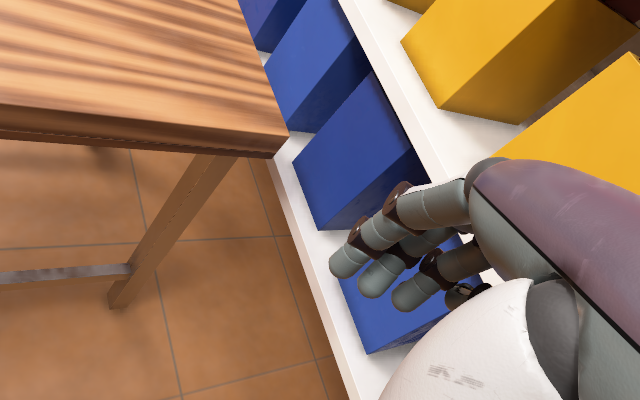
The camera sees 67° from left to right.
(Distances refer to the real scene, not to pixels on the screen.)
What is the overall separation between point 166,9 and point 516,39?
0.60 meters

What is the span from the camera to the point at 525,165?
0.366 ft

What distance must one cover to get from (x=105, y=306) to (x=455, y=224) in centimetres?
139.5

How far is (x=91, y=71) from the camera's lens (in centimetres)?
67.2

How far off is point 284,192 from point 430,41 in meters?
0.47

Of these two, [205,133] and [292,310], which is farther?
[292,310]

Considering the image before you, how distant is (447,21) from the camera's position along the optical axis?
89.7 cm

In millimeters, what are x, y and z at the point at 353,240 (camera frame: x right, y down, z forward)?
(14, 17, 204)

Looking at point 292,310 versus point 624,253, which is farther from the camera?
point 292,310

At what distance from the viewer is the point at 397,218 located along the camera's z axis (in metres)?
0.18

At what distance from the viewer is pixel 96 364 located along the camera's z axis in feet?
4.13

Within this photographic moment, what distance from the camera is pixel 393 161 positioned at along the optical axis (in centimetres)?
95.6

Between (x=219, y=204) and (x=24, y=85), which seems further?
(x=219, y=204)

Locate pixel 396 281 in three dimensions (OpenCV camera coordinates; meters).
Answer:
(0.150, 0.160, 0.947)

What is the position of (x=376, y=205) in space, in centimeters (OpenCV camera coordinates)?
(13.2, 1.3, 112.2)

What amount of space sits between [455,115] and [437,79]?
82 millimetres

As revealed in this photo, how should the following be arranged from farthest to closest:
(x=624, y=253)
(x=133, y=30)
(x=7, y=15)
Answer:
(x=133, y=30), (x=7, y=15), (x=624, y=253)

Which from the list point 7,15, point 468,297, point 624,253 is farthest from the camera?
point 7,15

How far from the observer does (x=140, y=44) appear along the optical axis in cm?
75.6

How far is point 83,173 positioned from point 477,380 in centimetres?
165.9

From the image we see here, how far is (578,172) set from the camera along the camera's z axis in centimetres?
10.2

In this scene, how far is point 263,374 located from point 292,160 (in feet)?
2.34

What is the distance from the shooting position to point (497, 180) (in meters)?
0.11
